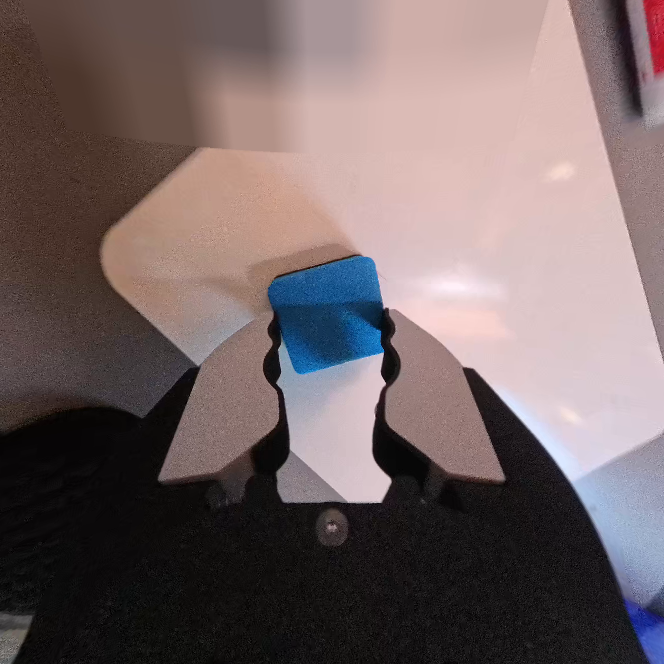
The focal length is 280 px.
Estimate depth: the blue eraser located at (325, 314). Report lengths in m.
0.132m.
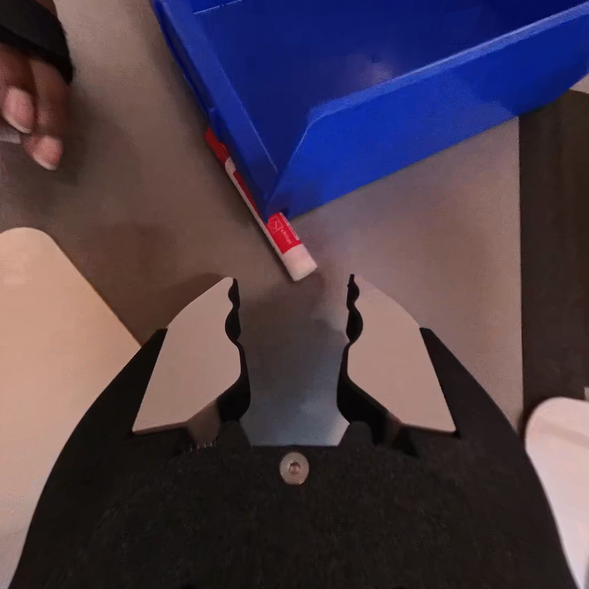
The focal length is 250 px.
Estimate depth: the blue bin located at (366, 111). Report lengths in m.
0.088m.
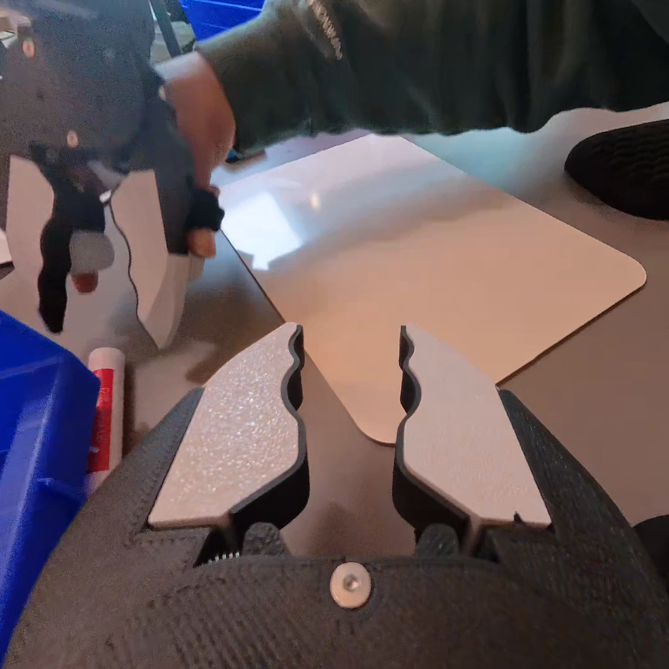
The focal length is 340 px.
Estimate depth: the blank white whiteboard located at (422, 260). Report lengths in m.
0.261m.
